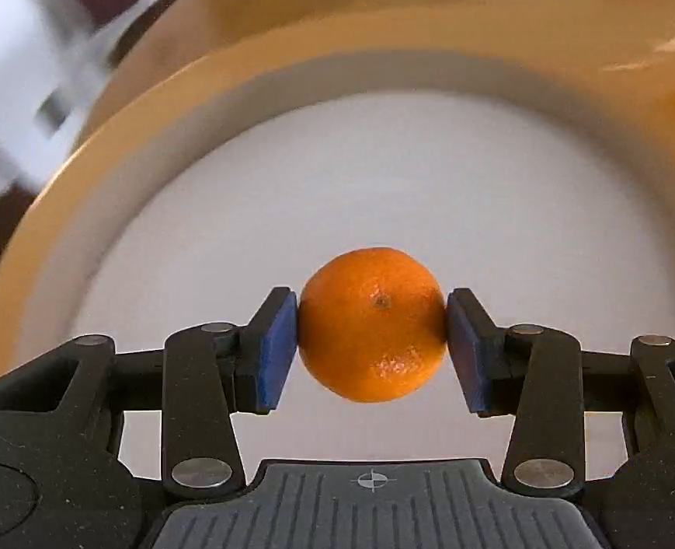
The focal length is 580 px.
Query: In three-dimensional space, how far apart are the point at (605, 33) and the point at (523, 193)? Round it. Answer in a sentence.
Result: The straight-line distance between the point at (605, 33) and the point at (523, 193) is 5 in.
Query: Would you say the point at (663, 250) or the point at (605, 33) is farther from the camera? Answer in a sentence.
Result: In terms of distance to the camera, between the point at (663, 250) and the point at (605, 33) the larger belongs to the point at (605, 33).
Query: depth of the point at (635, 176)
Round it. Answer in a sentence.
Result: The point at (635, 176) is at a depth of 10 in.
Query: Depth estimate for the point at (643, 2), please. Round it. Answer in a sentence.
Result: The point at (643, 2) lies at roughly 12 in from the camera.
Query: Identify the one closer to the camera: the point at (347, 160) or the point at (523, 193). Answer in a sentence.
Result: From the camera's viewpoint, the closer of the point at (347, 160) and the point at (523, 193) is the point at (523, 193).
